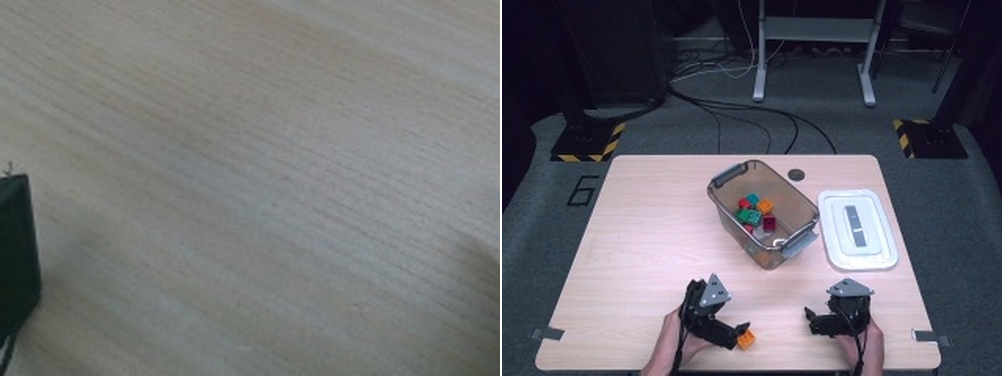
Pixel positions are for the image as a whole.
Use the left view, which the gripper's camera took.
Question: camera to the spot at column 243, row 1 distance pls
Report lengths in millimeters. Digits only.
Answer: 128

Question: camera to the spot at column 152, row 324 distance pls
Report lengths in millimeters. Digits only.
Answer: 95

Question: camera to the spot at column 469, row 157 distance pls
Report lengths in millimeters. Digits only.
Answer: 111

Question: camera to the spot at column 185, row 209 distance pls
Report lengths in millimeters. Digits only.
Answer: 104

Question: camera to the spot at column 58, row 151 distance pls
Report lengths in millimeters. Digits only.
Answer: 108

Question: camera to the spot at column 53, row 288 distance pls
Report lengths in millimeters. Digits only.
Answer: 97

